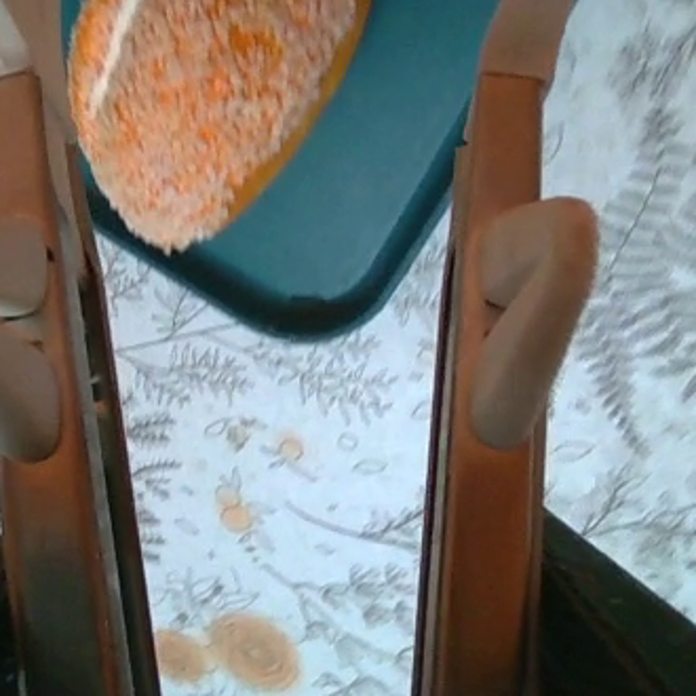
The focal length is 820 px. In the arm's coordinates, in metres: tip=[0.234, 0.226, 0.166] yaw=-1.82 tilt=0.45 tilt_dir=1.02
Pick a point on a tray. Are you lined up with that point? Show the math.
Tray: pixel (315, 256)
Spot straight below the gripper: (281, 548)
Error right in the picture ≈ -0.056 m (measured in the arm's xy plane; from this camera angle, the point appears right of the landing spot)
Error up in the picture ≈ -0.017 m (measured in the arm's xy plane; from this camera angle, the point appears above the landing spot)
Picture right, in the arm's axes = (cos(yaw), sin(yaw)) = (cos(-1.82), sin(-1.82)) = (-0.247, -0.969)
Picture up, in the arm's axes = (-sin(yaw), cos(yaw)) = (0.969, -0.247)
Move = error right · picture right + error up · picture up = -0.056 · (-0.247, -0.969) + (-0.017) · (0.969, -0.247) = (-0.003, 0.058) m
Goal = tip + move = (0.234, 0.226) + (-0.003, 0.058) = (0.231, 0.284) m
Length of the move = √((-0.003)² + 0.058²) = 0.058 m
Lined up (within 0.02 m)? 0.058 ≥ 0.02, so no
